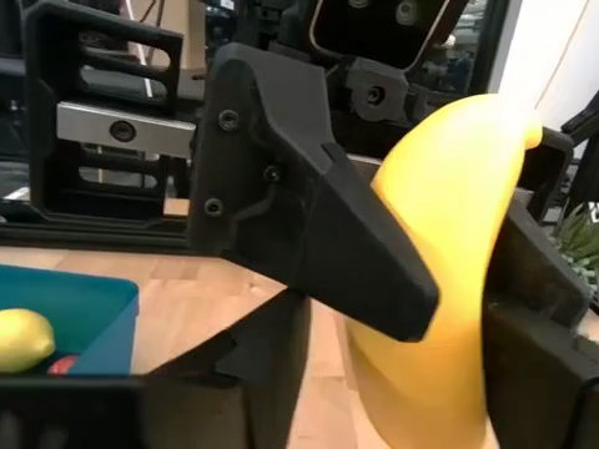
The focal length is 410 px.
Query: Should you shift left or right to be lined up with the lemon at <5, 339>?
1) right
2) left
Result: 2
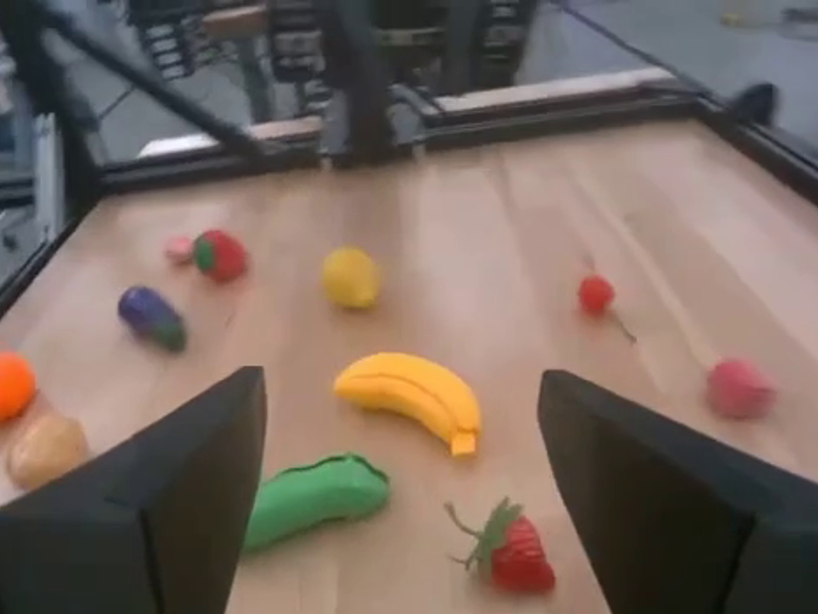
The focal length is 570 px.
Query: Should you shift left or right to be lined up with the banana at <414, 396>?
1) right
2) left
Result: 1
